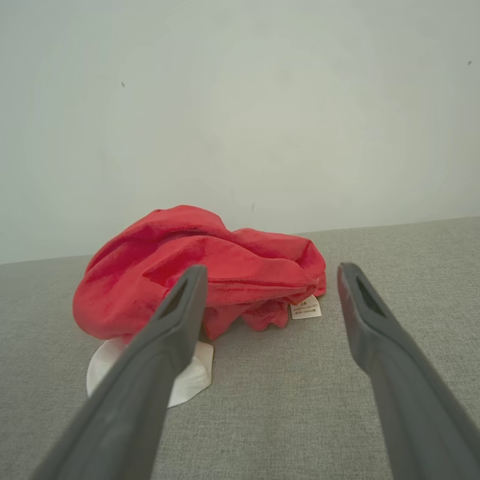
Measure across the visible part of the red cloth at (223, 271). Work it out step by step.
True span ≈ 19.4 cm
Opposite edges: (84, 273), (324, 271)
Span in pixels = sqrt((324 - 84)^2 + (273 - 271)^2) = 240 px
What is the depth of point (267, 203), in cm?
63.1
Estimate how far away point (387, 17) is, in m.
0.49
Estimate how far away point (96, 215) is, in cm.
66.9
